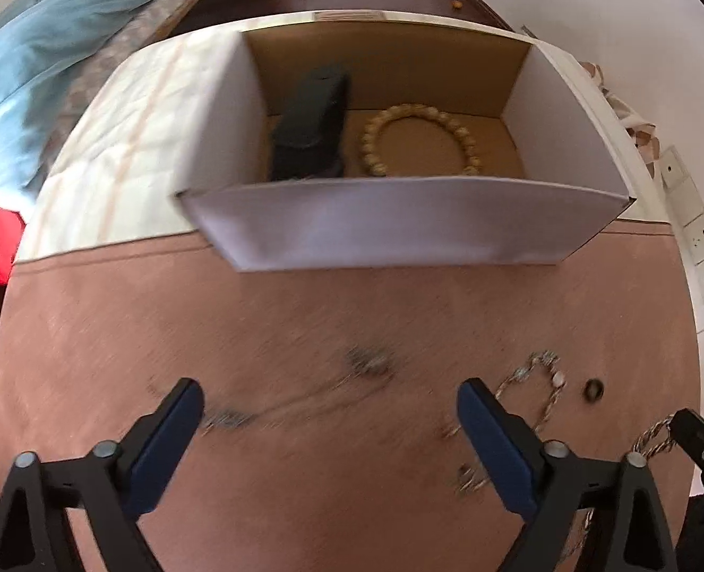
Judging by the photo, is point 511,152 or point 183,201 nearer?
point 183,201

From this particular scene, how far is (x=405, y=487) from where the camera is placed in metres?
0.125

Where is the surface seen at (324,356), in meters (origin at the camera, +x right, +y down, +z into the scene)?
(-0.012, 0.032, 0.146)

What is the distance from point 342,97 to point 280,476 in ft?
0.602

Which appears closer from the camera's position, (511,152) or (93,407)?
(93,407)

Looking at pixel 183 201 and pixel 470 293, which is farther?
pixel 470 293

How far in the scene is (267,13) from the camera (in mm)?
1097

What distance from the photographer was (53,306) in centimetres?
15.1

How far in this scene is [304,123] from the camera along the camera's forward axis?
0.130 metres

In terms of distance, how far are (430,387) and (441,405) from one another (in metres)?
0.010

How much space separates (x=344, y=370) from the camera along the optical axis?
144 millimetres

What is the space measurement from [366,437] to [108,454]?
10.5 cm

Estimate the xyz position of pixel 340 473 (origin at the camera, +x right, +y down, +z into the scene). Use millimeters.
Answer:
(-4, 83, 128)

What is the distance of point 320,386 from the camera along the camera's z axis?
141mm

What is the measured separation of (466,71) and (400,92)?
1.81 inches

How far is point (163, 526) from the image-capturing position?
112 mm

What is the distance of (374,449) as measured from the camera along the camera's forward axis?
132mm
